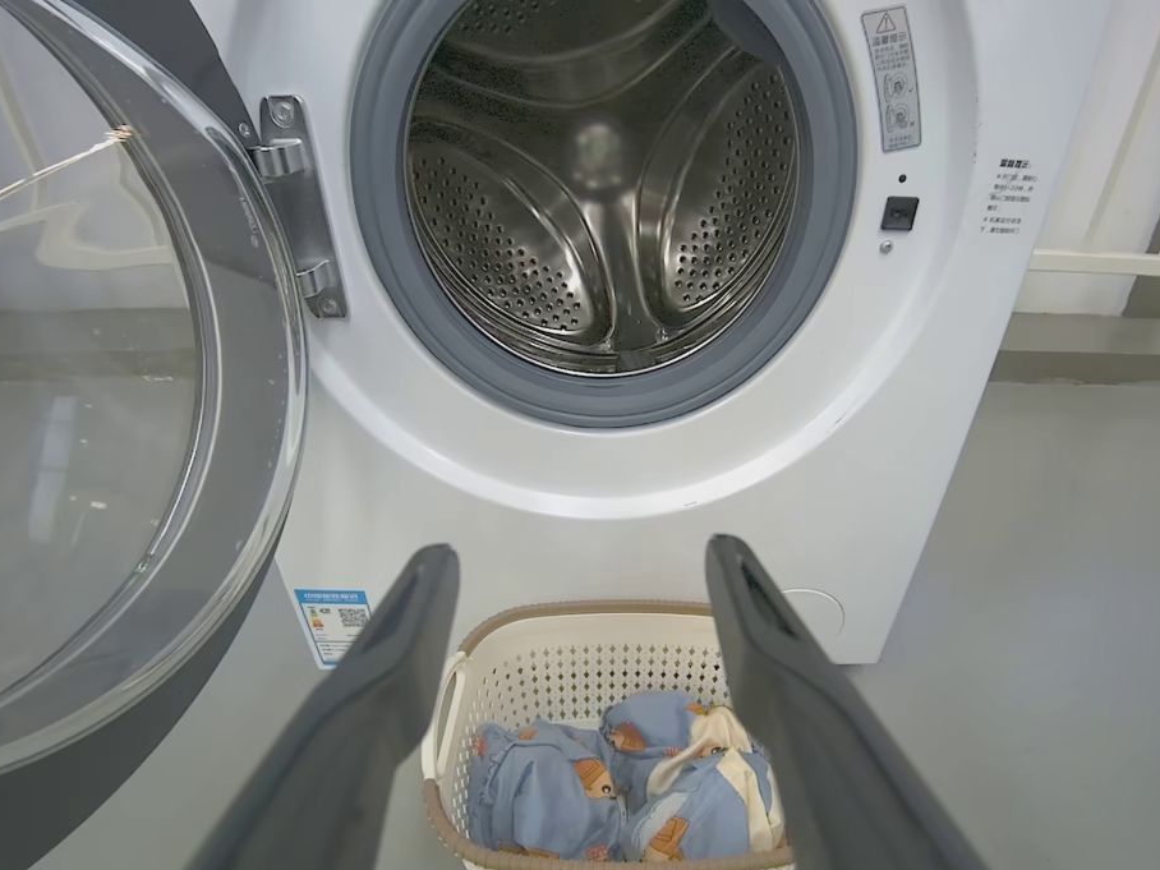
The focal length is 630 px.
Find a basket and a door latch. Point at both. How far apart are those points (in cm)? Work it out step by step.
Basket: pixel (552, 659), depth ≈ 56.2 cm
Door latch: pixel (285, 157), depth ≈ 36.5 cm
Gap in the image plane ≈ 38.8 cm
Depth gap = 56.2 - 36.5 = 19.7 cm
Total distance = √(gap in the image plane² + depth gap²) = √(38.8² + 19.7²) = 43.5 cm
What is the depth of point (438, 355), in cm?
45.8
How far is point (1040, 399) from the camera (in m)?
1.221
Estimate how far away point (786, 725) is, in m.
0.074
